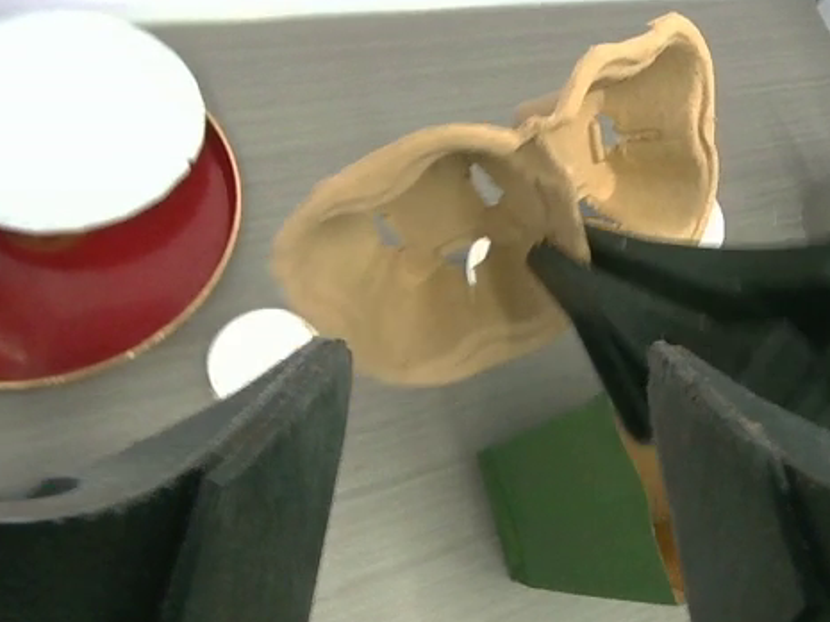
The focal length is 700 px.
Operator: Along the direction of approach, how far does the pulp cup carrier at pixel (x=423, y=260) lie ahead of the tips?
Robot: 0.104 meters
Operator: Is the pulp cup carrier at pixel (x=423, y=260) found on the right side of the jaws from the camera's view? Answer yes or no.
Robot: No
